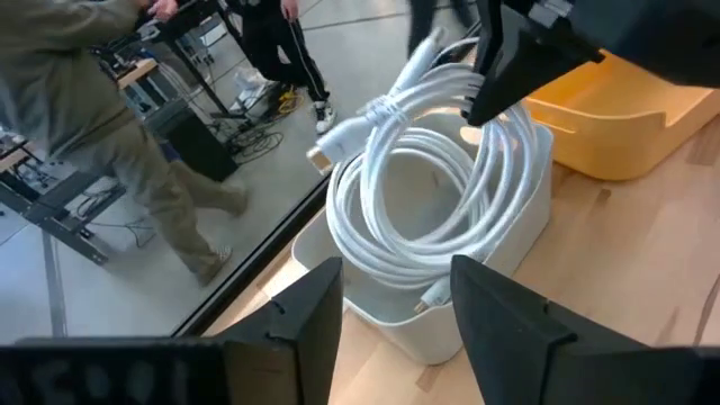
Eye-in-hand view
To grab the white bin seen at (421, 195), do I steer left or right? right
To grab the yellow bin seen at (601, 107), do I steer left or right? right
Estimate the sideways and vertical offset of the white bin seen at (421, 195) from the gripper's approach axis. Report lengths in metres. 0.050 m to the right, then 0.065 m down
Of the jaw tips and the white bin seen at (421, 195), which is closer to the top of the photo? the white bin seen at (421, 195)
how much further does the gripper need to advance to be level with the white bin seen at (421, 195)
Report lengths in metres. around 0.268 m
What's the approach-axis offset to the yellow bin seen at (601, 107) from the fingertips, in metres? around 0.298 m
